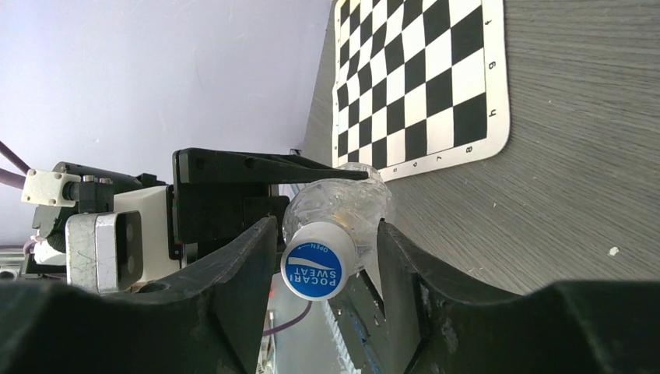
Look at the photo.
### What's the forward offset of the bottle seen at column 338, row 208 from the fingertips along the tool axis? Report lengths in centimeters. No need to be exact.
2cm.

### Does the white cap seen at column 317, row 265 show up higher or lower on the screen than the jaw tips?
Lower.

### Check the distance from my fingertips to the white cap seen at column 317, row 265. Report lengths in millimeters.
18mm.

